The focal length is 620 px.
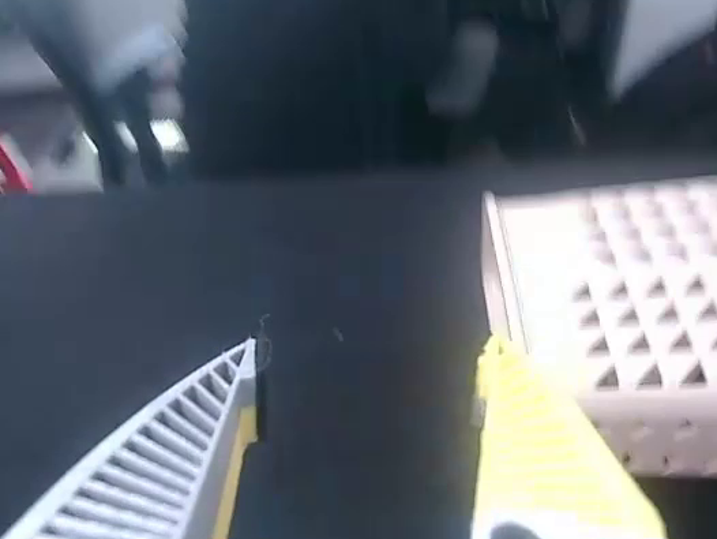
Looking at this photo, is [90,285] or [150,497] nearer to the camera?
[150,497]

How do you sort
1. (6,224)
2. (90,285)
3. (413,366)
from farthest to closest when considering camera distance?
1. (6,224)
2. (90,285)
3. (413,366)

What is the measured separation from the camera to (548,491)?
0.087 meters

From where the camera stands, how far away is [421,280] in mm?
392

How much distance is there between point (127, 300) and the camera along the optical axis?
406 mm

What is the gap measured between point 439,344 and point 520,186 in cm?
15.4

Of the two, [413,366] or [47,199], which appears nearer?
[413,366]

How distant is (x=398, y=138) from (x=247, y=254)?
1.004ft

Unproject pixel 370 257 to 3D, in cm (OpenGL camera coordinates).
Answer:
(0.8, 0.8, -41.1)

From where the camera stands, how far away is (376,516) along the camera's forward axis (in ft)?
0.941

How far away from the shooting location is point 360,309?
0.379 metres

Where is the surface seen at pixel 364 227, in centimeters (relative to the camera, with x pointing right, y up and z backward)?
(0.4, 3.0, -43.4)

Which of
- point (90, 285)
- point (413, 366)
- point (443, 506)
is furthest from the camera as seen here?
point (90, 285)

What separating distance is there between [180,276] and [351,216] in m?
0.127

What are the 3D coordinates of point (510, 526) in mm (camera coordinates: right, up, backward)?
(18, -31, -78)

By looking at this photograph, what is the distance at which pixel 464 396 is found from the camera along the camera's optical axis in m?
0.329

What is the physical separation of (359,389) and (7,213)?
348mm

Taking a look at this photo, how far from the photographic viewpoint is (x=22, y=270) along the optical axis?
1.446ft

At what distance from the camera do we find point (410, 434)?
1.034 ft

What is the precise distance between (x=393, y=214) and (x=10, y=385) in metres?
0.267

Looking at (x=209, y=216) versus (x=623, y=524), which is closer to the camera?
(x=623, y=524)

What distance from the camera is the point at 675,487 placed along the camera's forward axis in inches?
11.14

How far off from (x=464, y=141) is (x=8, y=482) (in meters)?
0.523
